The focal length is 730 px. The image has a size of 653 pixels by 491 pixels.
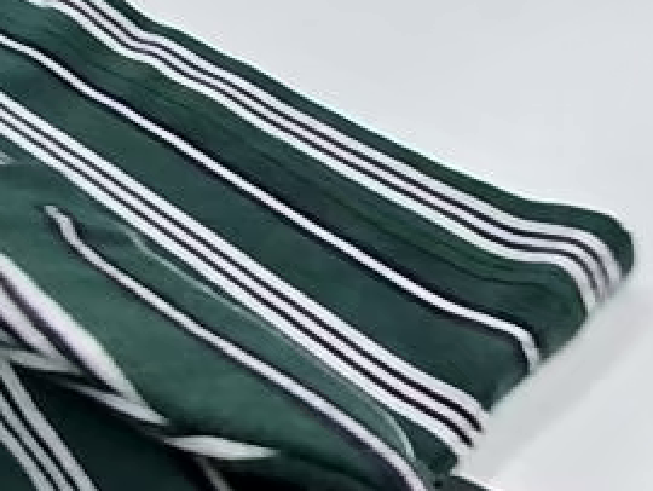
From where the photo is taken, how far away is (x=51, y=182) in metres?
0.207

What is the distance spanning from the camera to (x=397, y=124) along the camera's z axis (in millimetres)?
218

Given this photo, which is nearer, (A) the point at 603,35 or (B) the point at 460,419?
(B) the point at 460,419

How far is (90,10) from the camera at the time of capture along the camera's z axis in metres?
0.263

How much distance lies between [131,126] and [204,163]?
0.093 feet

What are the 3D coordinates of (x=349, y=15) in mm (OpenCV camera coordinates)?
(9, -71, 257)

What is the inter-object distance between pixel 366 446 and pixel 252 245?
9.5cm

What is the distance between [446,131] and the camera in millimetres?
212

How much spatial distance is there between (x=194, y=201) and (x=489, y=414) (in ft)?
0.312

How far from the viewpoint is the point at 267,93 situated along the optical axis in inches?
8.54

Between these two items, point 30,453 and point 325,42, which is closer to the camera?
point 30,453

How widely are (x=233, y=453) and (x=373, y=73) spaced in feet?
0.498

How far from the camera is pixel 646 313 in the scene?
0.156m

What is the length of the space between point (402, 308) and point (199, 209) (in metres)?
0.062

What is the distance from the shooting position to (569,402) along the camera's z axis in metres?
0.146

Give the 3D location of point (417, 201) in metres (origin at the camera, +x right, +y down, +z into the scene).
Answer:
(0.021, -0.010, 0.177)

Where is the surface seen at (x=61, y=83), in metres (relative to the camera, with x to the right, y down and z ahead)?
(-0.073, -0.043, 0.240)

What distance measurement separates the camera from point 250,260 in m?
0.180

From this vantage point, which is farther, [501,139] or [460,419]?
[501,139]

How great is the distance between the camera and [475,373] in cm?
14.5

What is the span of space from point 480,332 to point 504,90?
0.092m
